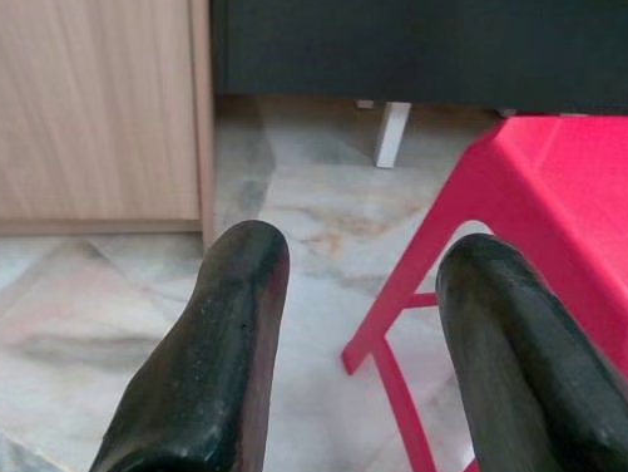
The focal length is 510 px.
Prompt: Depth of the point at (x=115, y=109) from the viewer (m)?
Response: 0.648

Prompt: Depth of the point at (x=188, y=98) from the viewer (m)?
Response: 0.648

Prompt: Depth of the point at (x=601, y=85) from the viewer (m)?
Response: 0.904

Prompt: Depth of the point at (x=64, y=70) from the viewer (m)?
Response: 0.602

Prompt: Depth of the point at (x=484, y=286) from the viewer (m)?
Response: 0.081

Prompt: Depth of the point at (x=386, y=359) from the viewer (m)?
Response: 0.631

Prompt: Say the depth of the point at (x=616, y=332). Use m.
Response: 0.307

